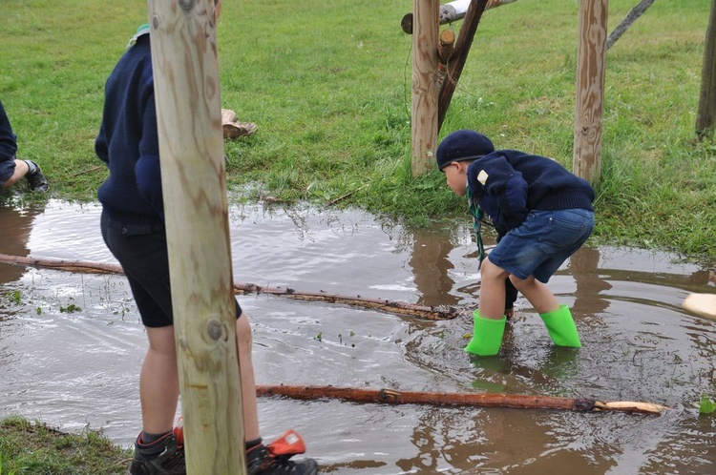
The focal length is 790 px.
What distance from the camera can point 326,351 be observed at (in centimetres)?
435

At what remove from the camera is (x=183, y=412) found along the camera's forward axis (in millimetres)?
2412

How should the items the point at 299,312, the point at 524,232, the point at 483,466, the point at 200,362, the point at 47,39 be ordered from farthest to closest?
the point at 47,39
the point at 299,312
the point at 524,232
the point at 483,466
the point at 200,362

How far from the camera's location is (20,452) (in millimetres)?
3215

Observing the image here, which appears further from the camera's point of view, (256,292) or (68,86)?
(68,86)

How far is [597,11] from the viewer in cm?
576

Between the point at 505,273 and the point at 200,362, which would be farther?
the point at 505,273

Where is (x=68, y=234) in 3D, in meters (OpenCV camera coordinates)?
(-2.38, -0.03, 6.50)

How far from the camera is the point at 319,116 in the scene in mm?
9328

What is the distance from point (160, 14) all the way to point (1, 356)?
9.51 feet

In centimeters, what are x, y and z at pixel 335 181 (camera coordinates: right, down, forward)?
(-20, -51, 723)

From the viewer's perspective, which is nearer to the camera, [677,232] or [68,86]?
[677,232]

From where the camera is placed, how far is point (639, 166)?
6.48m

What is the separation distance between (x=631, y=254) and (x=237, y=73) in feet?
24.8

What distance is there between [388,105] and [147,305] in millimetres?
6715

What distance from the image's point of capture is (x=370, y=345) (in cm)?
439

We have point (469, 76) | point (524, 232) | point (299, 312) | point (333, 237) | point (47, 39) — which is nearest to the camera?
point (524, 232)

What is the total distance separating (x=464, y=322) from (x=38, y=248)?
3522 millimetres

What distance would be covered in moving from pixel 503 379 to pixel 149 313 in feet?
6.21

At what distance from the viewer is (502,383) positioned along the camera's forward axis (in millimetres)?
3930

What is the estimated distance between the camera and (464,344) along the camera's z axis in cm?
438

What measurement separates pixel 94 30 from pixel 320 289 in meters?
12.7

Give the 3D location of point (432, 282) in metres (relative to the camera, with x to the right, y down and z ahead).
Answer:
(0.50, 0.30, 5.34)
